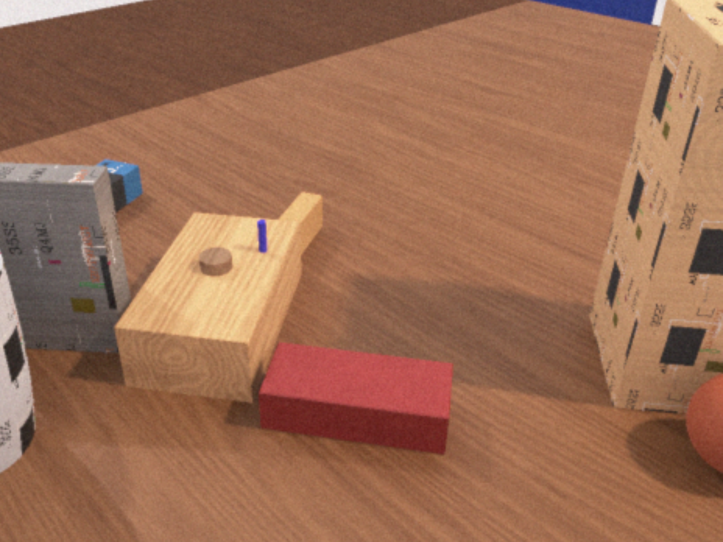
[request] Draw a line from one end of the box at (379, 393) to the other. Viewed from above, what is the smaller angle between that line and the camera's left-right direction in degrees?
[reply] 9°.
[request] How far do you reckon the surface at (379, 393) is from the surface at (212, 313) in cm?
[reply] 11.2 centimetres.
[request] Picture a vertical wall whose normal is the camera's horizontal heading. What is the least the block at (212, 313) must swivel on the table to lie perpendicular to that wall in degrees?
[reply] 7°.
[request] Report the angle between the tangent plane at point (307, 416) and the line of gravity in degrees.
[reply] 0°.
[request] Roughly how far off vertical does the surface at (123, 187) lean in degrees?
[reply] 1°.
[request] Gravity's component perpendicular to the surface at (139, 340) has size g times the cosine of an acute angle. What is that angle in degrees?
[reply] 90°.
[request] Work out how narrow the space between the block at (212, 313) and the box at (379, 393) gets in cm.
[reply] 1.1 centimetres.
